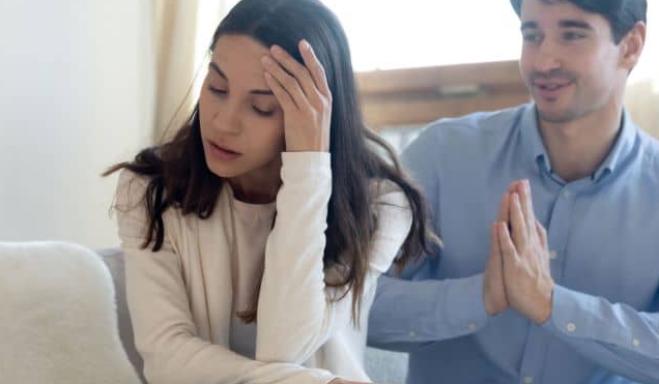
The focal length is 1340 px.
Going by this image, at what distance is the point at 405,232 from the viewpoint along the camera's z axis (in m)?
1.84

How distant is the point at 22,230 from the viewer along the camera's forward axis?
3.94 m

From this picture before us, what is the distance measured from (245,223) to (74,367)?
344 millimetres

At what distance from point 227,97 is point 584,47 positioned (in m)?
0.57

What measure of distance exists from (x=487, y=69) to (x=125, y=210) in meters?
1.81

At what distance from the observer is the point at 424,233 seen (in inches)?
73.9

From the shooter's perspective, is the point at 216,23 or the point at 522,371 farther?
the point at 216,23

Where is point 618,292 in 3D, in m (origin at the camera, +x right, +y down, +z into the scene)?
(0.42, 0.15, 1.92)

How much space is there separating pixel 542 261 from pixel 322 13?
44cm

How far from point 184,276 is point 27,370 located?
30 centimetres

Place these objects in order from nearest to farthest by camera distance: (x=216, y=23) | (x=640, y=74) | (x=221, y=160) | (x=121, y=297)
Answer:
(x=221, y=160), (x=121, y=297), (x=640, y=74), (x=216, y=23)

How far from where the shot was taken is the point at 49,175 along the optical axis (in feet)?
13.1

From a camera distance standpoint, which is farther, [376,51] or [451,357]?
[376,51]

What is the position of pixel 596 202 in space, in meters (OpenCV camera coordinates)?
(0.39, 0.02, 1.94)

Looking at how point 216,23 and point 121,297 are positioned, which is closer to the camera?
point 121,297

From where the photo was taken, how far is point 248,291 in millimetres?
1784

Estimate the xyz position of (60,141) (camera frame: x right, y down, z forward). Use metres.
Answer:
(-0.80, -0.15, 4.02)

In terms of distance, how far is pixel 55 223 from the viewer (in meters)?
4.00

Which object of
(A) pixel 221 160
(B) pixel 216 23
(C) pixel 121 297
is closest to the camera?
(A) pixel 221 160

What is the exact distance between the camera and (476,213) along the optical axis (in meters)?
1.96

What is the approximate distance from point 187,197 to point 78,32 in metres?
2.43

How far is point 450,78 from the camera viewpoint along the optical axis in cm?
348

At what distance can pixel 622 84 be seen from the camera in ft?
6.65
